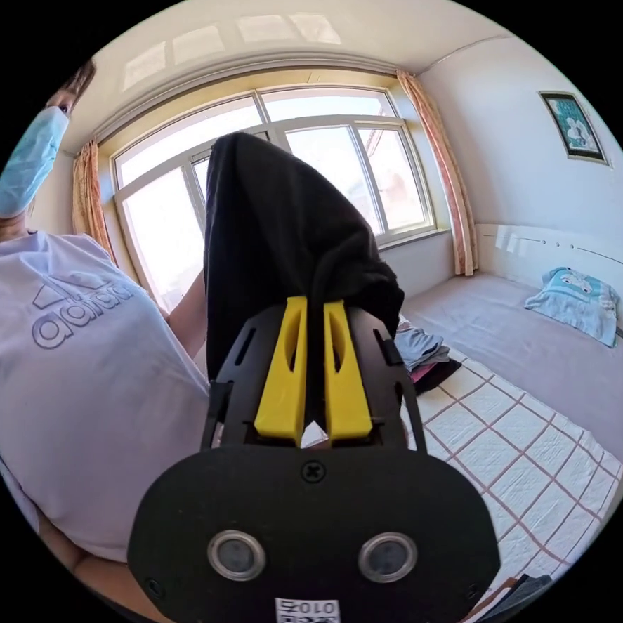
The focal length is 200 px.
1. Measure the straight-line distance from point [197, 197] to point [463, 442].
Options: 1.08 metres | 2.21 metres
2.21 metres
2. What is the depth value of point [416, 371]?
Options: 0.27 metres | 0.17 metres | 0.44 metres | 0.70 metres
0.70 metres
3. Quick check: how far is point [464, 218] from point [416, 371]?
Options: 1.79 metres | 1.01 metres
1.79 metres
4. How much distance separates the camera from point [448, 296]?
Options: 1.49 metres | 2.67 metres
1.49 metres
